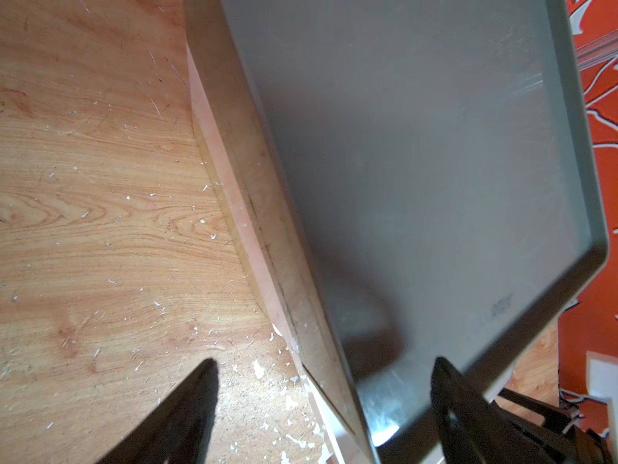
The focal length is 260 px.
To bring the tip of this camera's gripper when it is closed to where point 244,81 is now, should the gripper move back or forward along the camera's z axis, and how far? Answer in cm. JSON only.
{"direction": "back", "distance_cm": 2.5}

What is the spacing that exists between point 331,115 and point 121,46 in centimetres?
26.3

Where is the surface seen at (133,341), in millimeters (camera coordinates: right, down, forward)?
(-159, 93, 248)

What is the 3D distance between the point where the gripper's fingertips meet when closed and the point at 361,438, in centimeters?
2.2

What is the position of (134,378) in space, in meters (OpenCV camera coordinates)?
(-0.157, 0.124, 0.249)

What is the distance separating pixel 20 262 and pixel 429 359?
301mm

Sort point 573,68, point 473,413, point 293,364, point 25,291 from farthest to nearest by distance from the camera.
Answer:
point 293,364 > point 25,291 > point 573,68 > point 473,413

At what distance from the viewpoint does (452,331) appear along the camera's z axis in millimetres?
110

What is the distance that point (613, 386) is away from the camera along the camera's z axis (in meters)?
0.222

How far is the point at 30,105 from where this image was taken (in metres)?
0.220

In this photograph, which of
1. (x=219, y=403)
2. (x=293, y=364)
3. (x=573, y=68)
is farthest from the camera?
(x=293, y=364)

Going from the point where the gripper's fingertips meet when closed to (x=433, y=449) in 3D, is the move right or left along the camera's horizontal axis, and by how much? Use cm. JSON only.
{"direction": "right", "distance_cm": 4.1}

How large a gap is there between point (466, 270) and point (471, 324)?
2.4 centimetres

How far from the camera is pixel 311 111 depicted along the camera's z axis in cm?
8.5

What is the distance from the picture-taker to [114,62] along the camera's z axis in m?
0.239

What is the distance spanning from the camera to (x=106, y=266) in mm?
240

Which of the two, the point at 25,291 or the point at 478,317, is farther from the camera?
the point at 25,291

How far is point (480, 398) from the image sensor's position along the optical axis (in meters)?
0.072

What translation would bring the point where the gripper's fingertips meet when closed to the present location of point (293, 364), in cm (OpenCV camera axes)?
(-2.2, 9.5, 21.0)

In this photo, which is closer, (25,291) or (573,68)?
(573,68)

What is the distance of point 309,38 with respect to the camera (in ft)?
0.277

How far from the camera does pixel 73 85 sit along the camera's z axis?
229 millimetres

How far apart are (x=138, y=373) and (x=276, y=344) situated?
0.421ft

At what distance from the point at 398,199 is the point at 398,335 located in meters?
0.049

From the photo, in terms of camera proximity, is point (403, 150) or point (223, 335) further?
point (223, 335)

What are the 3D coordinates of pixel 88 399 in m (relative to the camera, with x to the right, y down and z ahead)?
(-0.187, 0.133, 0.237)

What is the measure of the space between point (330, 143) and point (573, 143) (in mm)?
170
